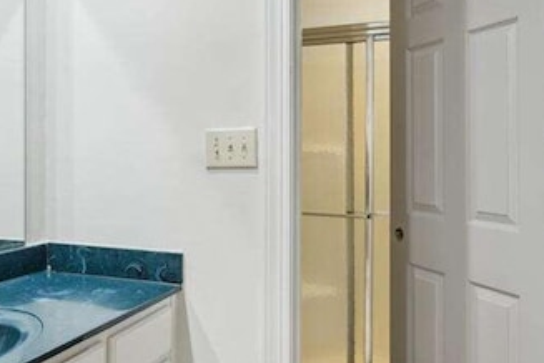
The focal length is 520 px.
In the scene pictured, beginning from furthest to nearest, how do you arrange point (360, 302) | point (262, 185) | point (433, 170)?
point (360, 302)
point (433, 170)
point (262, 185)

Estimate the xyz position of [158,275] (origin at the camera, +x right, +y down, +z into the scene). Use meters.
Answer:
(-0.38, 0.31, 1.74)

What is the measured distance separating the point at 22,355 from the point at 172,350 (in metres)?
0.68

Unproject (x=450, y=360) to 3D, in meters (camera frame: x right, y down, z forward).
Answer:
(0.58, 0.60, 1.92)

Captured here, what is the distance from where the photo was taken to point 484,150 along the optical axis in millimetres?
1745

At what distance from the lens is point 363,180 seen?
270 centimetres

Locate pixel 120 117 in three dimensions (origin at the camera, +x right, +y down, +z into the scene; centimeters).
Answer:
(-53, -22, 176)

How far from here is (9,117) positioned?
5.55ft

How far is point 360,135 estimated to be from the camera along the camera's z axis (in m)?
2.70

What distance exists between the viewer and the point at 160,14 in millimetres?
1692

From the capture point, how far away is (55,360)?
1.14m

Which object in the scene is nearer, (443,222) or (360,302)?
(443,222)

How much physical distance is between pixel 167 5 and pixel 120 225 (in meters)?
0.77

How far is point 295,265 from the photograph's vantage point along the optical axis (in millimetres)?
1657

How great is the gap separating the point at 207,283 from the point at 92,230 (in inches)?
18.5

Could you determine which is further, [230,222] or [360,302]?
[360,302]

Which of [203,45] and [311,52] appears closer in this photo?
[203,45]

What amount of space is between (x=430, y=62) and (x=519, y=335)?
3.01 feet

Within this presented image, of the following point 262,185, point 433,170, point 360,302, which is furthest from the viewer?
point 360,302

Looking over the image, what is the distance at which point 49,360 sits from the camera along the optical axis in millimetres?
1114

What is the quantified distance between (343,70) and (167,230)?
4.62 feet

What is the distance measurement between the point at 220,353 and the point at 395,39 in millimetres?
1339

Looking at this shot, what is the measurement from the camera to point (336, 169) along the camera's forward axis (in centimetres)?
274
